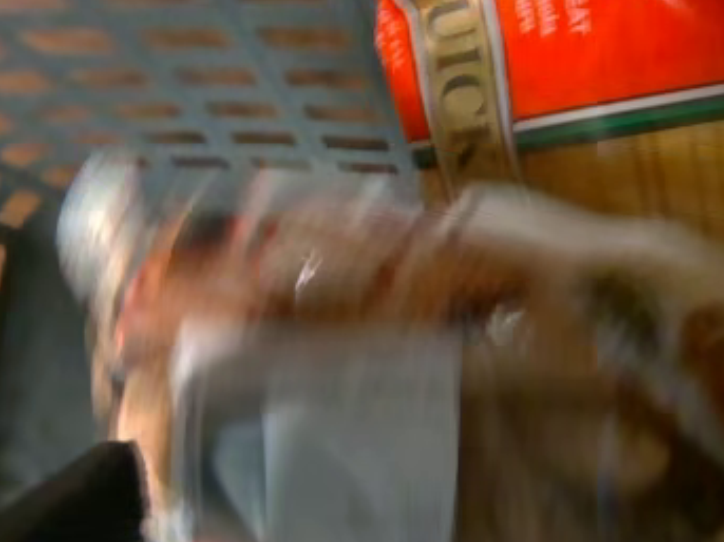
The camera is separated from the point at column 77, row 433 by 32.5cm.
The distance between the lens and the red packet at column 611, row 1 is 10.3cm.
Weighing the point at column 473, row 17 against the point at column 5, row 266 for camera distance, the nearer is the point at column 473, row 17.
